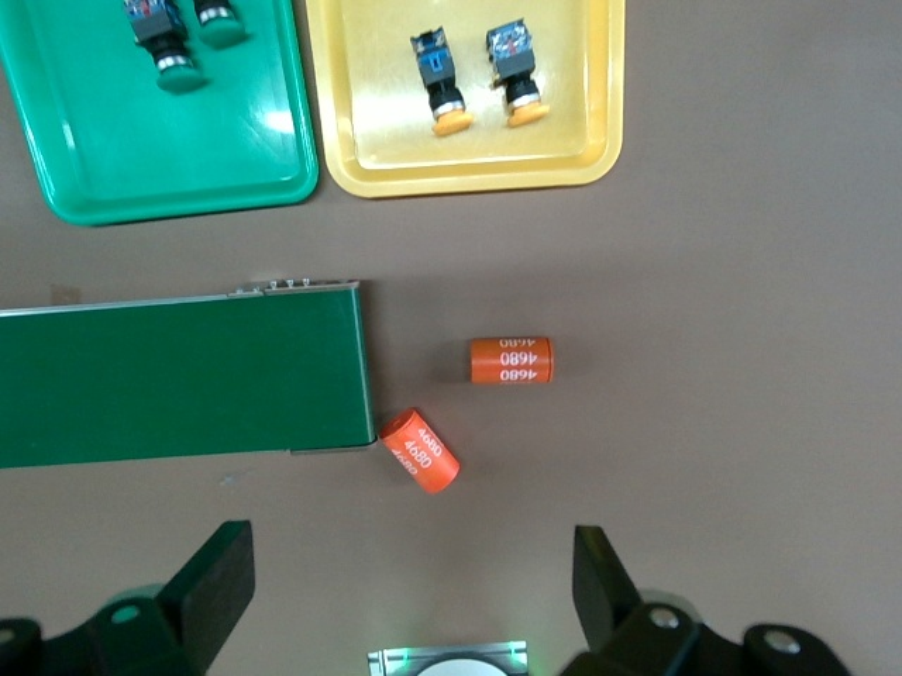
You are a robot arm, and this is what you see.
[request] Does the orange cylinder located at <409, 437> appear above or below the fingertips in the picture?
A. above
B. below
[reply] A. above
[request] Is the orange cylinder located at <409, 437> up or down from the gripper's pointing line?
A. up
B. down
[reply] B. down
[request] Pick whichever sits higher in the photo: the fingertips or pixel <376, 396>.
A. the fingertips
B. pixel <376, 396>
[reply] B. pixel <376, 396>
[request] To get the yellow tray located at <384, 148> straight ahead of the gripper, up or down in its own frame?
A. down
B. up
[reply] B. up
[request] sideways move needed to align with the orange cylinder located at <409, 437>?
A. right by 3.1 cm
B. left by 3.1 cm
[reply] B. left by 3.1 cm
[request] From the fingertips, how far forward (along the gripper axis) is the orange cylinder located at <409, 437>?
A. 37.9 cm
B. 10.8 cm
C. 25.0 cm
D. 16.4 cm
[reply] A. 37.9 cm
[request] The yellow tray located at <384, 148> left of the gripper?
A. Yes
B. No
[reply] A. Yes
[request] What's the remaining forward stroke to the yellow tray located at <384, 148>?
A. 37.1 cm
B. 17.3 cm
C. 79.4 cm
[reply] A. 37.1 cm
